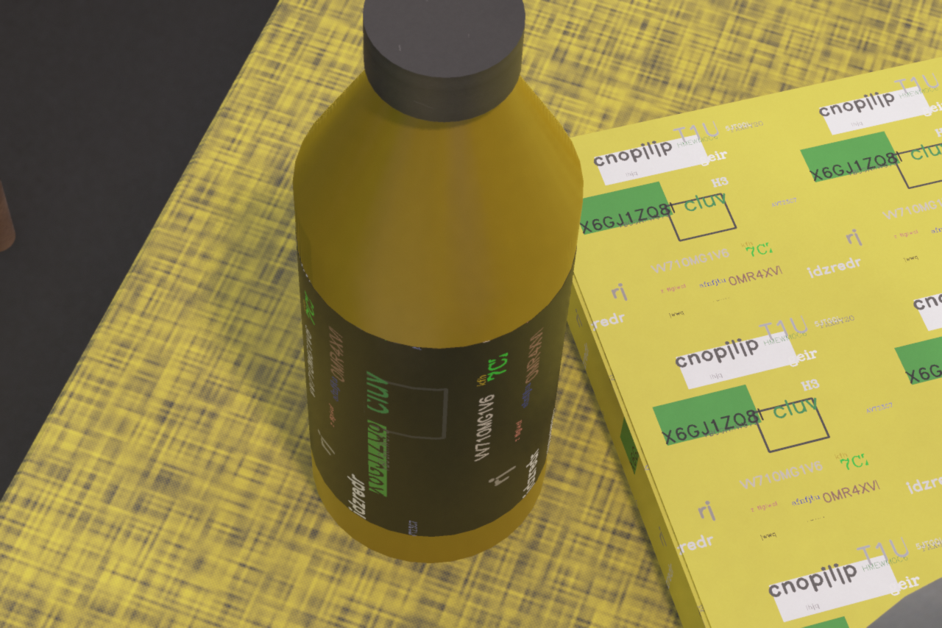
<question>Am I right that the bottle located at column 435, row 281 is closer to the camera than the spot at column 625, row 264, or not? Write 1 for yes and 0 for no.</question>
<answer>1</answer>
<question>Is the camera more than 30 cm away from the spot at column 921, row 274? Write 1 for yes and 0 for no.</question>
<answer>1</answer>
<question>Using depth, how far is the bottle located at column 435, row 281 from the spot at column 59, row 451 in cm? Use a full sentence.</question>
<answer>The real-world distance between the bottle located at column 435, row 281 and the spot at column 59, row 451 is approximately 15.7 cm.</answer>
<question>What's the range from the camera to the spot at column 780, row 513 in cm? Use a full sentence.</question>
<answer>Seen from the camera, the spot at column 780, row 513 lies at a depth of 48.5 cm.</answer>
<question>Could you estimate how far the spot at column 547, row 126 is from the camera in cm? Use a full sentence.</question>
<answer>Looking through the camera, the spot at column 547, row 126 is about 40.0 cm away.</answer>
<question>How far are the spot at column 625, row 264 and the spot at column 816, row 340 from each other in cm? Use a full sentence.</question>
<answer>The spot at column 816, row 340 lies at a distance from the spot at column 625, row 264 of about 5.3 cm.</answer>
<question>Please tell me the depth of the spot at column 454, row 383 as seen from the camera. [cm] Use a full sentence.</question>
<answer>The range from the camera to the spot at column 454, row 383 is 42.4 cm.</answer>
